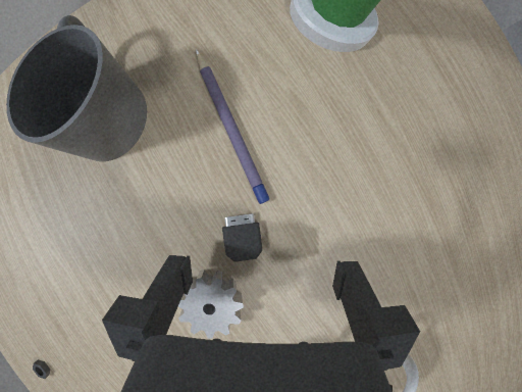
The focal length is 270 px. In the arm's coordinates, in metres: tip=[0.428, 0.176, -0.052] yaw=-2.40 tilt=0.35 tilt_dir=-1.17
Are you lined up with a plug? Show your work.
Plug: at (242, 238)
Spot straight below the gripper: (257, 260)
Offset right in the picture: about -0.014 m
Offset up in the picture: about 0.019 m
Picture right, in the arm's axes = (cos(yaw), sin(yaw)) = (cos(-2.40), sin(-2.40)) = (-0.737, -0.675)
Picture up, in the arm's axes = (-sin(yaw), cos(yaw)) = (0.675, -0.737)
Move = offset right * picture right + offset up * picture up = -0.014 * (-0.737, -0.675) + 0.019 * (0.675, -0.737) = (0.023, -0.005) m
Target = tip + move = (0.428, 0.176) + (0.023, -0.005) = (0.451, 0.171) m
Length of the move = sqrt(0.023^2 + (-0.005)^2) = 0.024 m
Lined up (within 0.02 m)? 0.024 >= 0.02, so no
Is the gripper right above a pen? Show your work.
Pen: at (232, 132)
Spot straight below the gripper: (257, 260)
Offset right in the picture: about -0.024 m
Offset up in the picture: about 0.102 m
Picture right, in the arm's axes = (cos(yaw), sin(yaw)) = (cos(-2.40), sin(-2.40)) = (-0.737, -0.675)
Picture up, in the arm's axes = (-sin(yaw), cos(yaw)) = (0.675, -0.737)
Move = offset right * picture right + offset up * picture up = -0.024 * (-0.737, -0.675) + 0.102 * (0.675, -0.737) = (0.087, -0.059) m
Target = tip + move = (0.428, 0.176) + (0.087, -0.059) = (0.515, 0.117) m
Length of the move = sqrt(0.087^2 + (-0.059)^2) = 0.105 m
Lined up (within 0.02 m)? 0.105 >= 0.02, so no
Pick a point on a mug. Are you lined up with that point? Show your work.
Mug: at (63, 90)
Spot straight below the gripper: (257, 260)
Offset right in the picture: about -0.168 m
Offset up in the picture: about 0.132 m
Picture right, in the arm's axes = (cos(yaw), sin(yaw)) = (cos(-2.40), sin(-2.40)) = (-0.737, -0.675)
Picture up, in the arm's axes = (-sin(yaw), cos(yaw)) = (0.675, -0.737)
Move = offset right * picture right + offset up * picture up = -0.168 * (-0.737, -0.675) + 0.132 * (0.675, -0.737) = (0.213, 0.016) m
Target = tip + move = (0.428, 0.176) + (0.213, 0.016) = (0.641, 0.192) m
Length of the move = sqrt(0.213^2 + 0.016^2) = 0.214 m
Lined up (within 0.02 m)? 0.214 >= 0.02, so no
